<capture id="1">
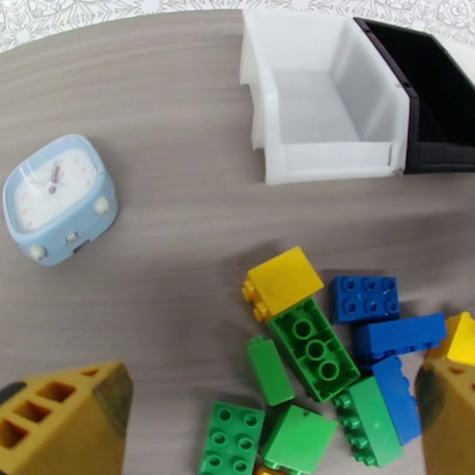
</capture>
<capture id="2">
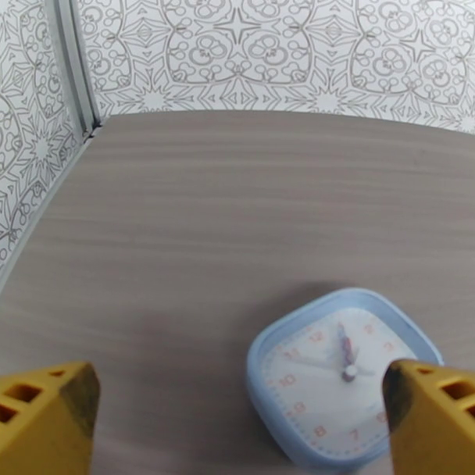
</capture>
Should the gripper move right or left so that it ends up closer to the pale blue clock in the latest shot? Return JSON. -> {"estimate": "right"}
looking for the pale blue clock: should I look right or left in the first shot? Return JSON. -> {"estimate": "left"}
